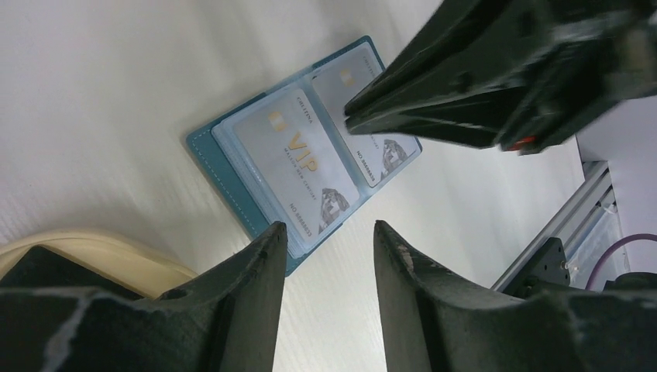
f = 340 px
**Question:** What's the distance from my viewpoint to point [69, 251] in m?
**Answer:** 0.154 m

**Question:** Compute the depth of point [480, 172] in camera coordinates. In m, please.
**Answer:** 0.337 m

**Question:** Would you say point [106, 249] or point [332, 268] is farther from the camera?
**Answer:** point [332, 268]

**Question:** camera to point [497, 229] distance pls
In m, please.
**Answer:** 0.351 m

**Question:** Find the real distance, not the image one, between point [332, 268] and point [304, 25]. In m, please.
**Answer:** 0.171 m

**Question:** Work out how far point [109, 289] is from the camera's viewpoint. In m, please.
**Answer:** 0.161 m

